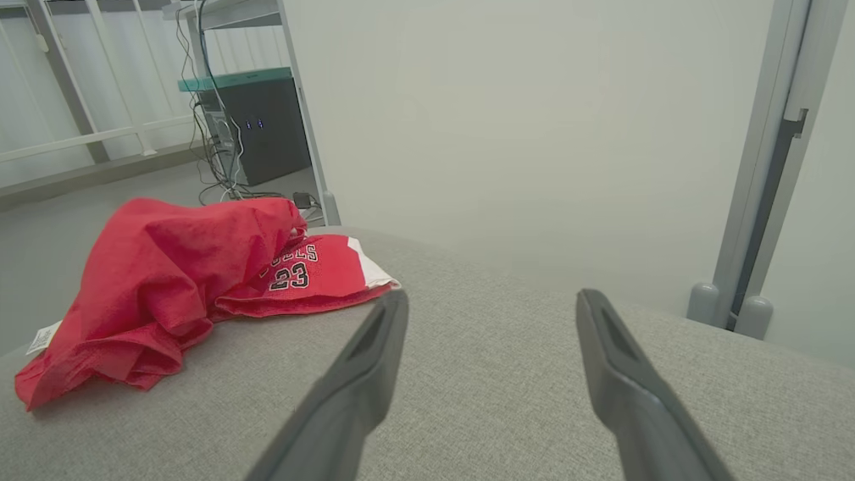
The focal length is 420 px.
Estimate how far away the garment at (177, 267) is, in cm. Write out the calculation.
Physical span: about 12.3 cm
Edge pixels: (150, 199), (206, 336)
Apparent span = sqrt((206 - 150)^2 + (336 - 199)^2) = 148 px
Distance from the camera = focal length * physical span / apparent span = 420 * 12.3 / 148 = 34.9 cm
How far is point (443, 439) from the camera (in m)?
0.257
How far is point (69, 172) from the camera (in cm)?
244.9
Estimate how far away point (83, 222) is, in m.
2.053
